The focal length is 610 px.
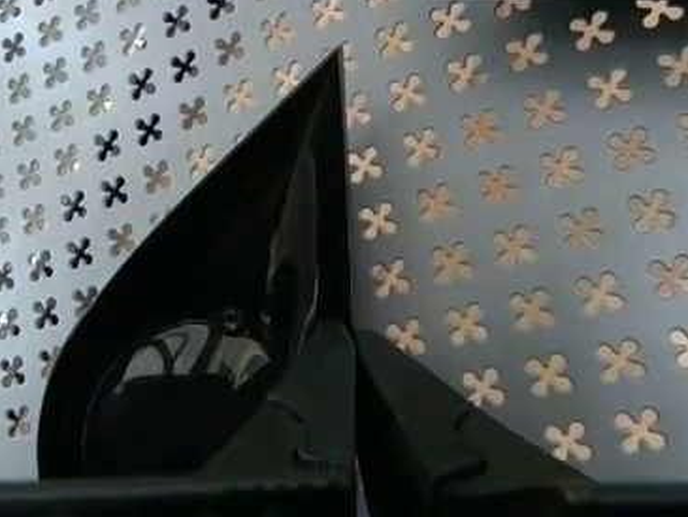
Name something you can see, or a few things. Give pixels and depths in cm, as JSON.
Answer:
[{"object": "black leaf-shaped plate", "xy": [204, 316], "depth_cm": 13.4}]

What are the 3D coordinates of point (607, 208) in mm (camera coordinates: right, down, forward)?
(47, -9, 112)

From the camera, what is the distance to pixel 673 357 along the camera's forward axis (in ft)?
0.352

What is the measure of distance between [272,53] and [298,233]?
4.0cm

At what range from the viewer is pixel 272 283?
130 mm

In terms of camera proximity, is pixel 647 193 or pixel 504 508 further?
pixel 647 193

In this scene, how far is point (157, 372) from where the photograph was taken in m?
0.135

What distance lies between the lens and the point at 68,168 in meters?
0.145

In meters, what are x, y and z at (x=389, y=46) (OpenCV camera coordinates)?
(0.009, -0.044, 0.126)

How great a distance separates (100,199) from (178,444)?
60 millimetres

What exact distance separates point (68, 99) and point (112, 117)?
0.046ft

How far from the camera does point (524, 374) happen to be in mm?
114

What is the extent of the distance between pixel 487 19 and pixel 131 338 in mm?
102

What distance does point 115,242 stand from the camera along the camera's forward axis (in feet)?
0.462

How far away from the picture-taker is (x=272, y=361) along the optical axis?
12.9 centimetres

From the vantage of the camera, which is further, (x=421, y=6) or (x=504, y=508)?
(x=421, y=6)

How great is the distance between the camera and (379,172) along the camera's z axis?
0.413ft
